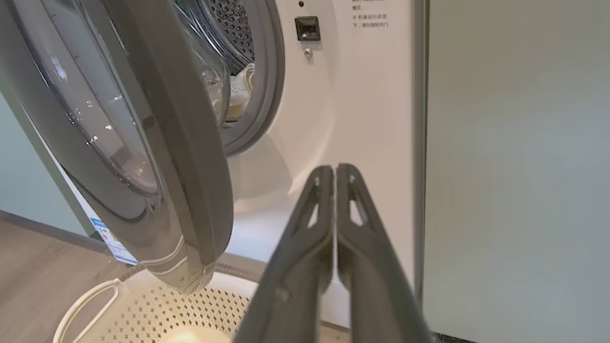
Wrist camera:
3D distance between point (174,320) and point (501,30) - 0.64 m
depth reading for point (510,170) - 0.32 m
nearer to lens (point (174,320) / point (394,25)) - point (394,25)
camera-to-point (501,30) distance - 0.25 m
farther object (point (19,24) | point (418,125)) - point (19,24)
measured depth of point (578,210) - 0.32 m
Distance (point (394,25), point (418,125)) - 0.09 m
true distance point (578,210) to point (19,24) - 0.65 m
